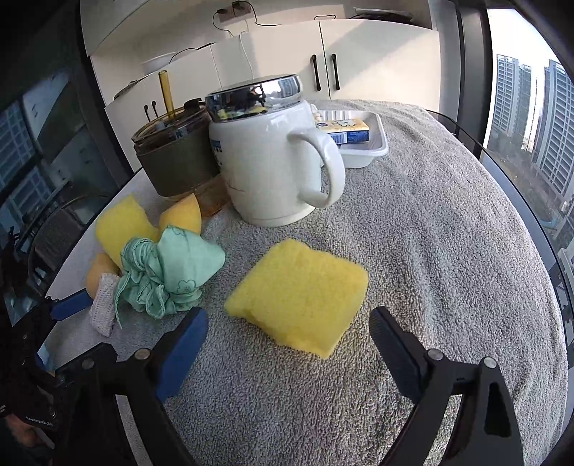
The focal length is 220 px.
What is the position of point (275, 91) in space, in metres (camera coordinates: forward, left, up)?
(0.116, 0.008, 0.102)

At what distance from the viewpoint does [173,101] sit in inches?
26.32

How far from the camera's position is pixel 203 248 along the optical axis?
13.4 centimetres

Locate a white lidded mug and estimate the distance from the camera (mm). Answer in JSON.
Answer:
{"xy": [273, 169], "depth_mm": 148}

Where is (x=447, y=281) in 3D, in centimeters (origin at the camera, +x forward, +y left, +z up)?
(12.5, -11.4, -2.4)

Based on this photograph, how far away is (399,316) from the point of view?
0.120 metres

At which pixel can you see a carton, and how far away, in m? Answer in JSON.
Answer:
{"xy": [344, 131], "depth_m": 0.263}

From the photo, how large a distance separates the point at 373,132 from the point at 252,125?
0.223m

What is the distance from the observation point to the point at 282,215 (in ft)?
0.597

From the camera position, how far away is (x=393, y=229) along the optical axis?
16.6 cm

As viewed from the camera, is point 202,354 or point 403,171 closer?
point 202,354

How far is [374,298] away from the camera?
5.20 inches

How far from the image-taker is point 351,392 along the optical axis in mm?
96

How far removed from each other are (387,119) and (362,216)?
320 millimetres

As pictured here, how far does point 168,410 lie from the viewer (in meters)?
0.098

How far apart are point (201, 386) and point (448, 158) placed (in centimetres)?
38.0

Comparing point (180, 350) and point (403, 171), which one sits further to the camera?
point (403, 171)

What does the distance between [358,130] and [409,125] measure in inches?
5.67

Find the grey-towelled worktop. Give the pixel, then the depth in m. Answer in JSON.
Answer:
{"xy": [448, 233], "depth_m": 0.151}

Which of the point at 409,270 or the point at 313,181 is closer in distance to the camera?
the point at 409,270

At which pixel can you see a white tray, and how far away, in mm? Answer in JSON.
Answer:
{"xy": [362, 151], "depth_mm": 198}

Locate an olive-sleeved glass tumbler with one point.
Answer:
(176, 158)
